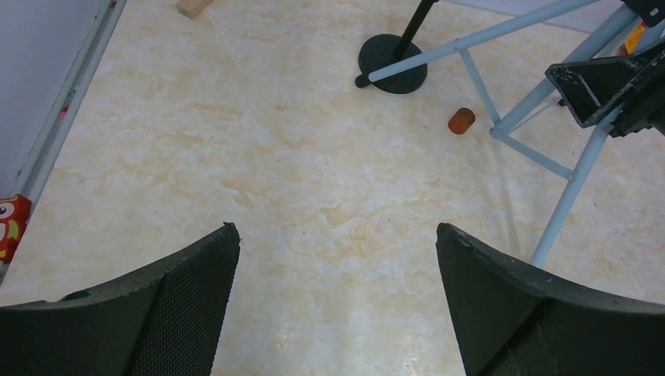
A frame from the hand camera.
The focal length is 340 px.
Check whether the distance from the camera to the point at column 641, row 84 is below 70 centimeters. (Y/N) Y
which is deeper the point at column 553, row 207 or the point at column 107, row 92 the point at column 553, row 207
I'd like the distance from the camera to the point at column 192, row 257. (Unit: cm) 10.2 centimeters
